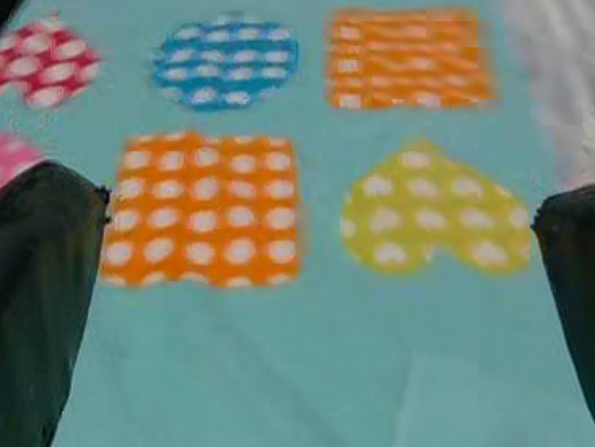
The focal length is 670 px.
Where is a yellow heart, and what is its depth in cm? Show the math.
Position in the image: (423, 202)
Edge pixels: (343, 207), (524, 207)
Span in the image = 524 - 343 = 181 px
Real span ≈ 12.3 cm
Depth = focal length * real span / span in the image = 670 * 12.3 / 181 = 45.5 cm
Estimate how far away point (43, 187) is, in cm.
8.8
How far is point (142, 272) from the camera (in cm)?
43.1
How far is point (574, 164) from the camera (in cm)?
48.8
